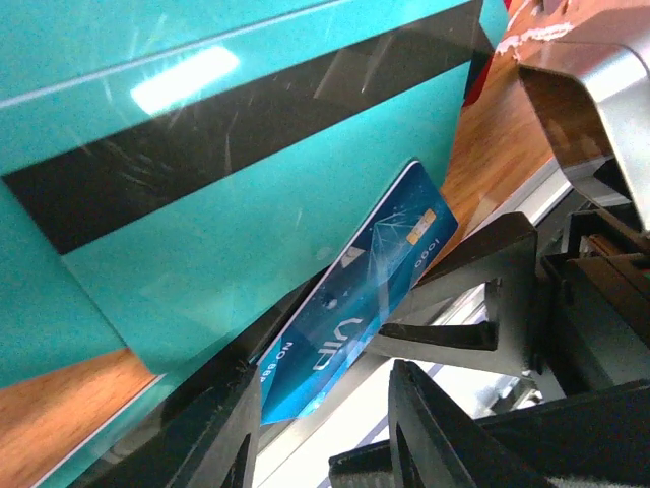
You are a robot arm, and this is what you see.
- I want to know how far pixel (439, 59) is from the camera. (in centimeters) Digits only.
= 8.0
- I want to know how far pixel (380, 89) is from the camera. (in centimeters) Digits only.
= 7.4
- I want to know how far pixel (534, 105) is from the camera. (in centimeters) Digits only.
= 11.7
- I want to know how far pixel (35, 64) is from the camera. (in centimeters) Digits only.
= 3.9
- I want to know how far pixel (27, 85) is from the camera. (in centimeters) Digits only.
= 4.0
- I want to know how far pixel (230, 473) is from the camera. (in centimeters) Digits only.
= 7.9
